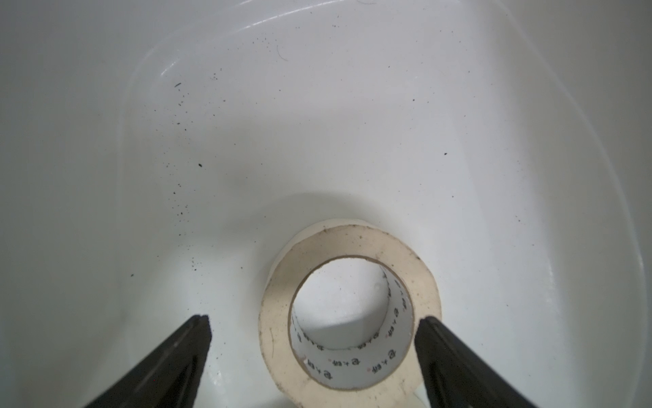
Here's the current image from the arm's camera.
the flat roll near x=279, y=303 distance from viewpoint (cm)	13.8
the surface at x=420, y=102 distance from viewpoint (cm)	17.6
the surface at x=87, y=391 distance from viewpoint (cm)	16.4
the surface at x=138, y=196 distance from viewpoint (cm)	16.1
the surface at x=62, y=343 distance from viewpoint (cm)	16.3
